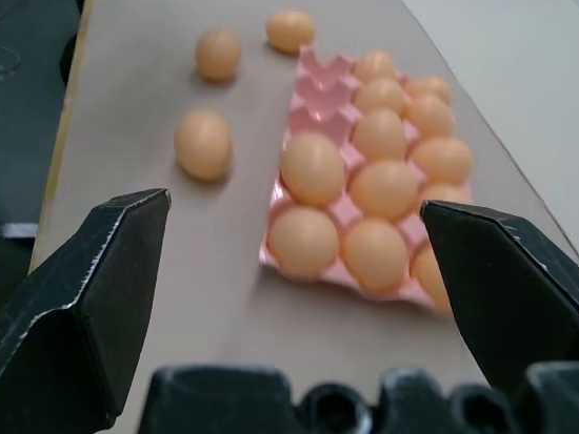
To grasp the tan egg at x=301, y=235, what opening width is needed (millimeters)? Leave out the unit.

38

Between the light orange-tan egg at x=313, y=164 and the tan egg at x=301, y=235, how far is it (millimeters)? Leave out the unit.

49

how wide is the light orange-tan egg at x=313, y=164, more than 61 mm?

no

